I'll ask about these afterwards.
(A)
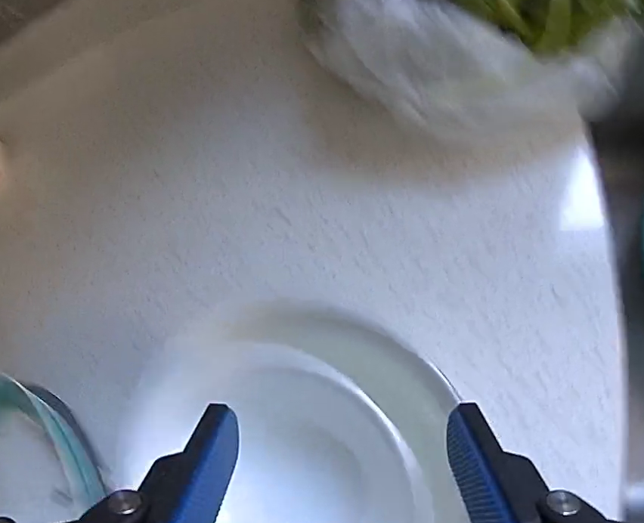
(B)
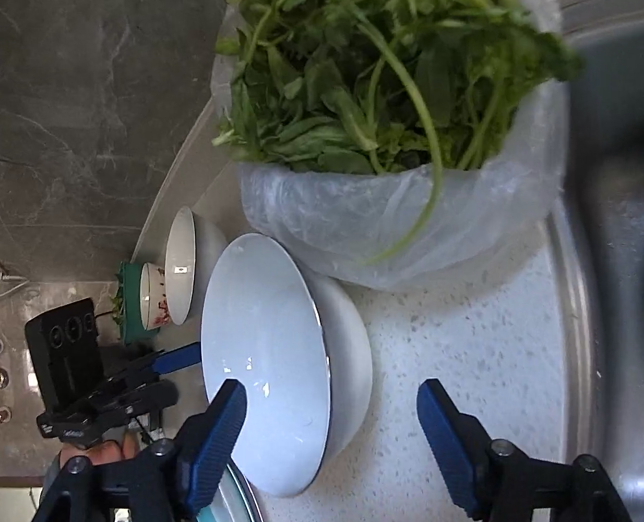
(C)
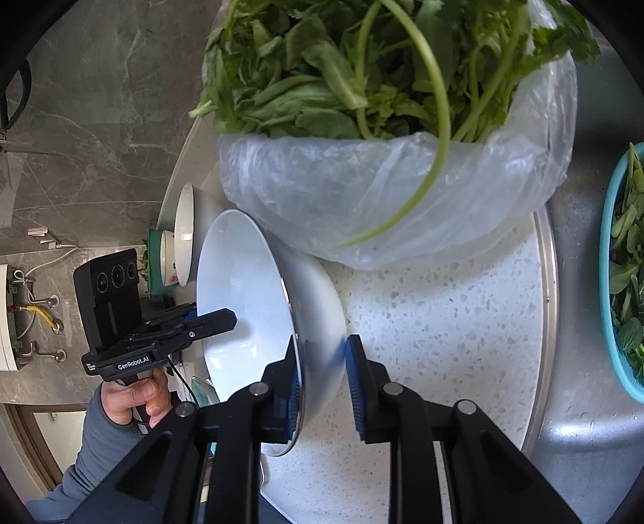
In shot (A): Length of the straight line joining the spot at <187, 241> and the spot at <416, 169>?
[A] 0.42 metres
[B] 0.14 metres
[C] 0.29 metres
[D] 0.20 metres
B

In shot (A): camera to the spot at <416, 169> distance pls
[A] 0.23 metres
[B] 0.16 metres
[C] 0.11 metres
A

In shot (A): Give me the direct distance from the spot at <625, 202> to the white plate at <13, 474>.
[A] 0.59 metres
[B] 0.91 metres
A

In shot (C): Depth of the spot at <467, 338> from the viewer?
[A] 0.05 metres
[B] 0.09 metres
B

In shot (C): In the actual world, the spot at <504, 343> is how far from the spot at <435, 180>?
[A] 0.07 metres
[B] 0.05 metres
A

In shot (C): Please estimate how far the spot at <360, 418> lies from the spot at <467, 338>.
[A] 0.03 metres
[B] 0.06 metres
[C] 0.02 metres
B

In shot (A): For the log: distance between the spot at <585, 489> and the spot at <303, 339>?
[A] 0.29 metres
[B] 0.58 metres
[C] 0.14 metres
C

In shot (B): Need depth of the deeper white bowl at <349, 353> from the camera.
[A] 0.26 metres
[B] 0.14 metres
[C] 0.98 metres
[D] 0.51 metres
B

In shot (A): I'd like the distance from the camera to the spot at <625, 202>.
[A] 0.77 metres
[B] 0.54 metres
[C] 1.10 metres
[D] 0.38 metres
D

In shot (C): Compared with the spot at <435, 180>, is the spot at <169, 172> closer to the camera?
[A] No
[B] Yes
A

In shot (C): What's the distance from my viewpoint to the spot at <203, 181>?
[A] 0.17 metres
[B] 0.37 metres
B

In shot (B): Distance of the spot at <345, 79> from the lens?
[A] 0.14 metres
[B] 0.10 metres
B

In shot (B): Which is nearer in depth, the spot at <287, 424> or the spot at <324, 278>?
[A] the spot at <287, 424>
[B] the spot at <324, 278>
B

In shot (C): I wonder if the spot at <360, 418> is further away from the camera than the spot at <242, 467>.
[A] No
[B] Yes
B

